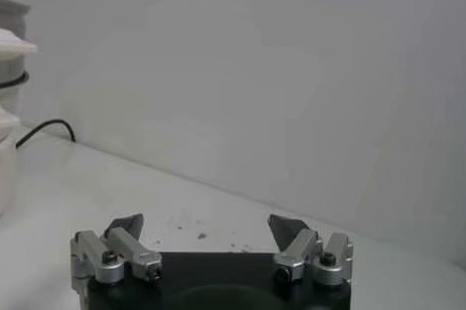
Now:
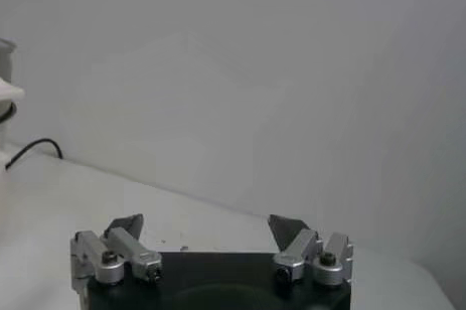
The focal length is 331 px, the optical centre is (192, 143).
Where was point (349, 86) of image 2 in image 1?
[385, 68]
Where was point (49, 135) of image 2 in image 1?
[61, 115]
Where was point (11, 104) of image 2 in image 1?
[23, 71]
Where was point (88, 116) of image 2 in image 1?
[102, 97]
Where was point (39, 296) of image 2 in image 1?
[46, 276]
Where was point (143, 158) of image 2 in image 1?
[158, 143]
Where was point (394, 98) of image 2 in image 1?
[435, 82]
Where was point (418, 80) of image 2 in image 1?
[464, 62]
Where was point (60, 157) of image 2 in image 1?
[73, 140]
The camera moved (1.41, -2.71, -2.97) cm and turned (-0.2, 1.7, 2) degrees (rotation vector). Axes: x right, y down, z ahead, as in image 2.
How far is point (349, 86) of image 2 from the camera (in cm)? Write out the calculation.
Match in image 1: (385, 68)
Lens distortion: small
Corrected for the turn = (385, 68) rotated by (0.2, -1.7, -2) degrees = (370, 62)
Shift in y = 62 - 86 = -24 px
Pixels from centre = 62 - 143 = -81 px
Depth = (focal length · move down - pixels from centre · move ahead) / shift = (331 · (-2.71) - (-81) · (-2.97)) / (-24) = (-897.01 - 240.57) / (-24) = -1137.58 / (-24) = 47.4 cm
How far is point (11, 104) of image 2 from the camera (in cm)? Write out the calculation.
Match in image 1: (23, 71)
Lens distortion: small
Corrected for the turn = (23, 71) rotated by (0.2, -1.7, -2) degrees = (8, 75)
Shift in y = 75 - 104 = -29 px
Pixels from centre = 75 - 143 = -68 px
Depth = (focal length · move down - pixels from centre · move ahead) / shift = (331 · (-2.71) - (-68) · (-2.97)) / (-29) = (-897.01 - 201.96) / (-29) = -1098.97 / (-29) = 37.9 cm
